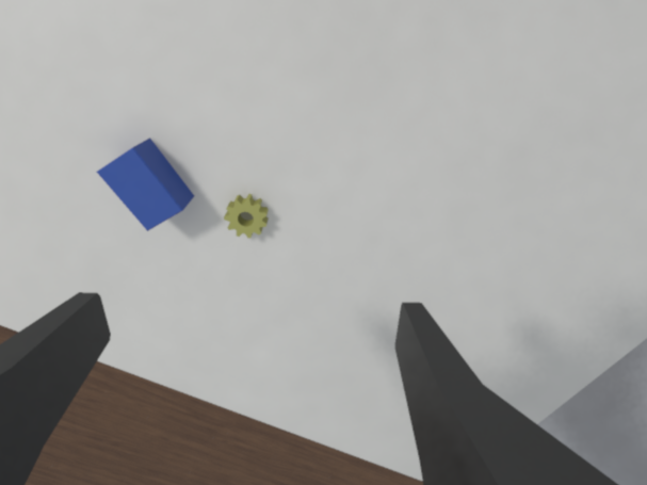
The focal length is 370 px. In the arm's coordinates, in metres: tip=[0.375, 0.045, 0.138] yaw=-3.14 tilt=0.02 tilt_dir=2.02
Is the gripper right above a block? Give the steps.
Block: at (147, 184)
Spot straight below the gripper: (283, 180)
Error right in the picture ≈ -0.071 m
Error up in the picture ≈ 0.004 m
Picture right, in the arm's axes = (cos(yaw), sin(yaw)) = (cos(-3.14), sin(-3.14)) = (-1.000, -0.002)
Picture up, in the arm's axes = (-sin(yaw), cos(yaw)) = (0.002, -1.000)
Move = error right · picture right + error up · picture up = -0.071 · (-1.000, -0.002) + 0.004 · (0.002, -1.000) = (0.071, -0.004) m
Goal = tip + move = (0.375, 0.045) + (0.071, -0.004) = (0.446, 0.041) m
Length of the move = √(0.071² + (-0.004)²) = 0.071 m
Lined up (within 0.02 m)? 0.071 ≥ 0.02, so no
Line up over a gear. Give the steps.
Gear: at (249, 208)
Spot straight below the gripper: (283, 180)
Error right in the picture ≈ -0.019 m
Error up in the picture ≈ -0.015 m
Picture right, in the arm's axes = (cos(yaw), sin(yaw)) = (cos(-3.14), sin(-3.14)) = (-1.000, -0.002)
Picture up, in the arm's axes = (-sin(yaw), cos(yaw)) = (0.002, -1.000)
Move = error right · picture right + error up · picture up = -0.019 · (-1.000, -0.002) + (-0.015) · (0.002, -1.000) = (0.019, 0.015) m
Goal = tip + move = (0.375, 0.045) + (0.019, 0.015) = (0.394, 0.060) m
Length of the move = √(0.019² + 0.015²) = 0.024 m
Already lined up (within 0.02 m)? 0.024 ≥ 0.02, so no
